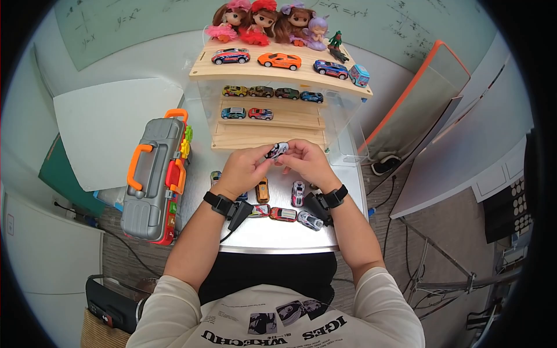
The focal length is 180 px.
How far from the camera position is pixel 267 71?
25.5 cm

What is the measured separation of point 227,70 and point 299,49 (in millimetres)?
167

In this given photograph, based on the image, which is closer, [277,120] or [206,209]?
[206,209]

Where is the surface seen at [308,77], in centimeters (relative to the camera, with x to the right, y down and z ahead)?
(7.0, -16.2, 26.0)

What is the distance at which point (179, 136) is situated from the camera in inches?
13.49

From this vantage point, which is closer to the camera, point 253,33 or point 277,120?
point 253,33

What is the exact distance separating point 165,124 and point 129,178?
14.3cm

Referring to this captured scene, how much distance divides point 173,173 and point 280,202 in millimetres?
253

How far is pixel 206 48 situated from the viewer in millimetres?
275

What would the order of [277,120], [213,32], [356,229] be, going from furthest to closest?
1. [277,120]
2. [356,229]
3. [213,32]

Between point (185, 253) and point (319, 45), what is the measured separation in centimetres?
50.6

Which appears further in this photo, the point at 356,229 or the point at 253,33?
the point at 356,229

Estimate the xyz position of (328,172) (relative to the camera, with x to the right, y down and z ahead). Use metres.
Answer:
(0.129, -0.004, 0.361)

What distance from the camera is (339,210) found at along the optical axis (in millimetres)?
366

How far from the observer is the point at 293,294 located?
331 mm

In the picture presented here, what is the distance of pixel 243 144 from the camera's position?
468 millimetres

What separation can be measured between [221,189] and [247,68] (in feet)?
0.77

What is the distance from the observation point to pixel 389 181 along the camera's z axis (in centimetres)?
135.1

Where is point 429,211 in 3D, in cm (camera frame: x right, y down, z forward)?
(176.4, 40.5, 129.2)

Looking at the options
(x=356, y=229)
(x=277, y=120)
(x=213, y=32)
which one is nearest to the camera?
(x=213, y=32)

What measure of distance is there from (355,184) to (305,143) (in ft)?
0.74

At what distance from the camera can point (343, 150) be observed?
0.52 m

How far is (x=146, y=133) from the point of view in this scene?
0.32 m
